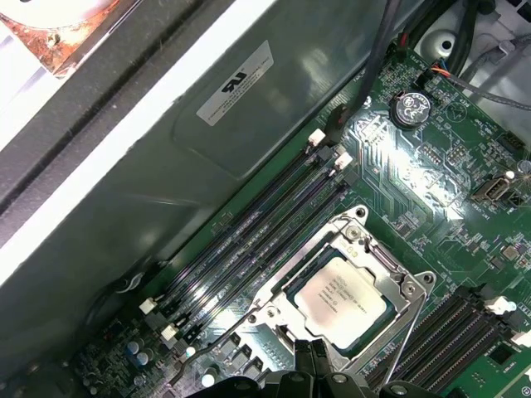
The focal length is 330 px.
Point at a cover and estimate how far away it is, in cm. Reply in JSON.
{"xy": [307, 264], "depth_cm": 19.5}
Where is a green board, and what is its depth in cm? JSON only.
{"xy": [431, 166], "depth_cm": 19.9}
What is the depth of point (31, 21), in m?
0.245
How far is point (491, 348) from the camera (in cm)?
18.3
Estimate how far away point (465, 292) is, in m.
0.185
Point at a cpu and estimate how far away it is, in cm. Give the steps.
Position in the image: (340, 292)
Opposite edges: (310, 277), (365, 332)
Apparent span = √((365 − 310)² + (332 − 277)²) = 78 px
Physical span ≈ 4.4 cm
Depth = focal length × physical span / apparent span = 330 × 4.4 / 78 = 18.6 cm
